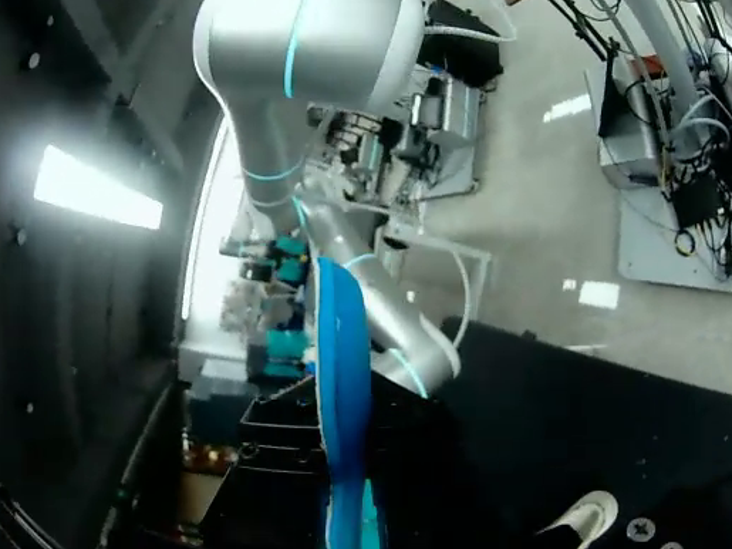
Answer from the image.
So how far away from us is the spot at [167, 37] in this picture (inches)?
Around 81 inches.
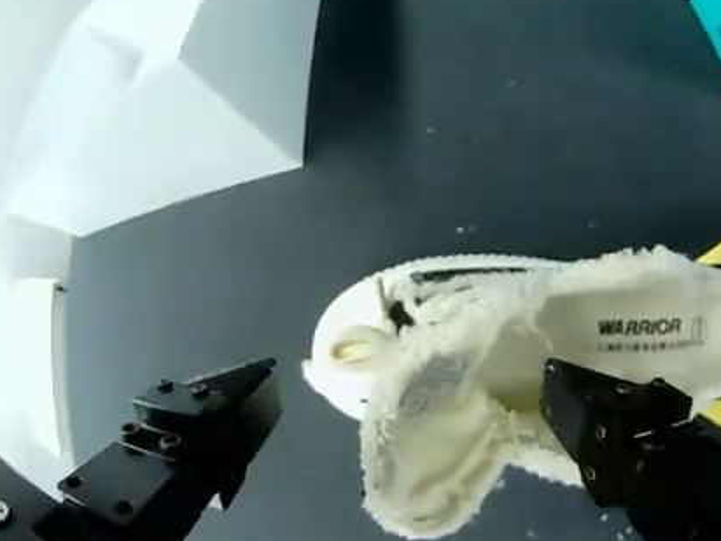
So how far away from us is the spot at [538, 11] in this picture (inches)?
Around 9 inches.
